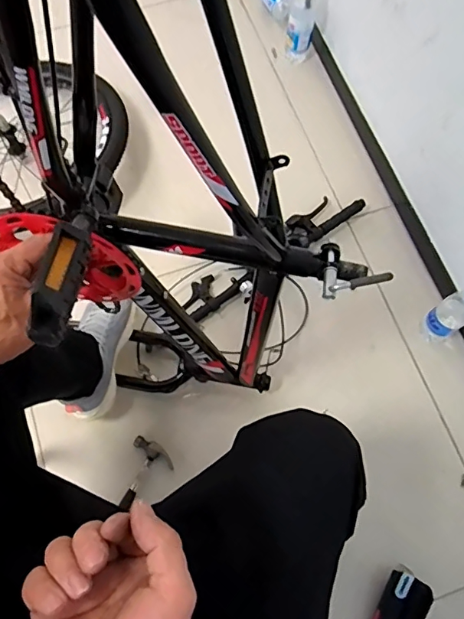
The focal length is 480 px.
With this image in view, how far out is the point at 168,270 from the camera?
1.08 meters

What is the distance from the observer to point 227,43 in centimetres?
40.6

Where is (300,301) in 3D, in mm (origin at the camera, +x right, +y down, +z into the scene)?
(151, -16, 1076)

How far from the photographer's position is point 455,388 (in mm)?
1049

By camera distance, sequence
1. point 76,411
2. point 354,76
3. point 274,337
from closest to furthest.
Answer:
point 76,411, point 274,337, point 354,76

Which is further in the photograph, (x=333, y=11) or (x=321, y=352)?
(x=333, y=11)

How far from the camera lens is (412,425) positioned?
1014 millimetres

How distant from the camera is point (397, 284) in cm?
109.0

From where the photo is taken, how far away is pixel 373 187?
120.7 cm

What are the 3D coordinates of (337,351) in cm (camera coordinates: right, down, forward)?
(23.0, 9.4, 106.2)

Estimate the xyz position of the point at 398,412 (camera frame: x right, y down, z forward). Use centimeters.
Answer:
(35.5, 22.2, 102.7)

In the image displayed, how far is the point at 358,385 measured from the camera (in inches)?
41.30

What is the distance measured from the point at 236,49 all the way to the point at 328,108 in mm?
983

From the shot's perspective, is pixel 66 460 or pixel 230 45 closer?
pixel 230 45

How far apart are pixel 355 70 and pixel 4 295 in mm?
1004

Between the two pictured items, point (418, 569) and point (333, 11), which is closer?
point (418, 569)

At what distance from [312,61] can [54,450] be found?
116.9 cm

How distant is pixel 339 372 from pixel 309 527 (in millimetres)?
617

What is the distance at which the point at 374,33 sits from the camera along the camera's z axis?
1071 millimetres

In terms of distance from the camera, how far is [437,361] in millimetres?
1062

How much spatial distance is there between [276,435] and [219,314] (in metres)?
0.58

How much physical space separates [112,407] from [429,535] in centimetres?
66.9

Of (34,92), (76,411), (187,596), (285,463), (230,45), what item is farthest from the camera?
(76,411)
